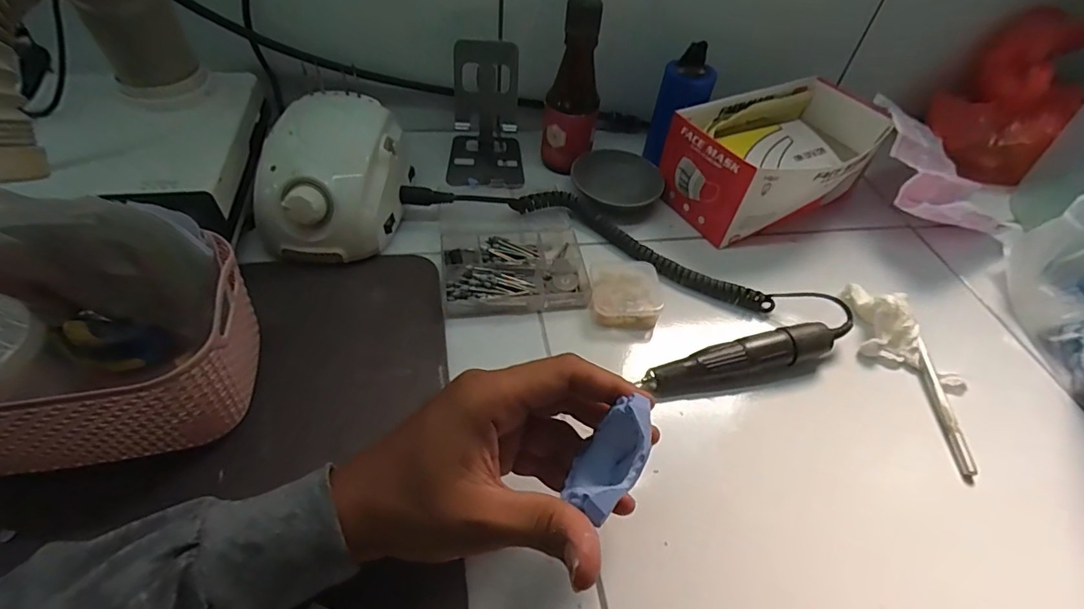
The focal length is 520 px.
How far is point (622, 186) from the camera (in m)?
0.50
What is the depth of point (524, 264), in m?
0.43
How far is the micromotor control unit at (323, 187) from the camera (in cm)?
43.8
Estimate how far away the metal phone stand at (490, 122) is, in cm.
50.0
